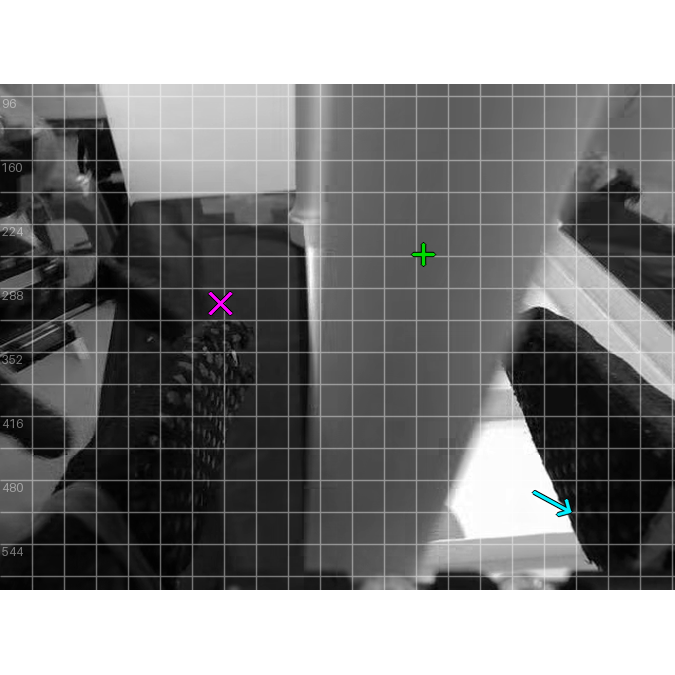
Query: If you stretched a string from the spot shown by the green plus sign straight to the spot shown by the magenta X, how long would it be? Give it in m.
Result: ~0.502 meters.
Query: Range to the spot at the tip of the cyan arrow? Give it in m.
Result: ~0.073 meters.
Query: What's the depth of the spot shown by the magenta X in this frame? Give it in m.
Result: ~0.539 meters.
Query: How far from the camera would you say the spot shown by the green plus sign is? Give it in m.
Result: ~0.063 meters.
